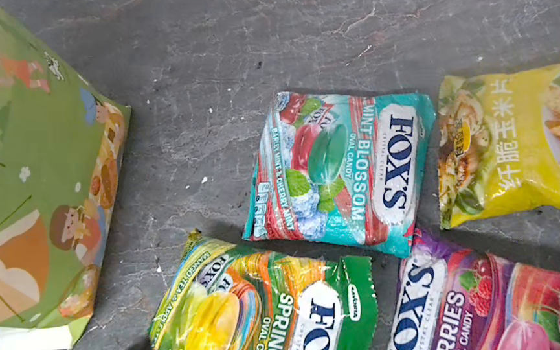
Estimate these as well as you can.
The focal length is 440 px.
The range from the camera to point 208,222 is 16.2 inches.
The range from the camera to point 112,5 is 21.8 inches.
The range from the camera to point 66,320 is 15.4 inches.
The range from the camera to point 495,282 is 11.0 inches.
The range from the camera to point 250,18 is 19.0 inches.
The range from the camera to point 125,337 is 15.6 inches.
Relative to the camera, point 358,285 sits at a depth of 12.1 inches.
